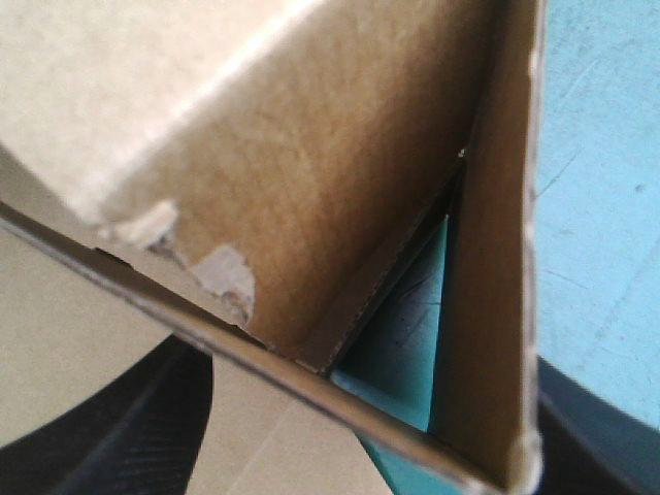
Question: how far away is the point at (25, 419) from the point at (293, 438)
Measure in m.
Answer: 0.138 m

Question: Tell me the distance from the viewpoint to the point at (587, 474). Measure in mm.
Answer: 68 mm

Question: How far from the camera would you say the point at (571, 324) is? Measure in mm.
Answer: 233 mm

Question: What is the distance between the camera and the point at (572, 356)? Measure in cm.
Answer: 23.1 cm

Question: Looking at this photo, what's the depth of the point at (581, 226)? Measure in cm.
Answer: 24.2 cm

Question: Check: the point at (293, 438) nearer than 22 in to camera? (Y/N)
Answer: Y

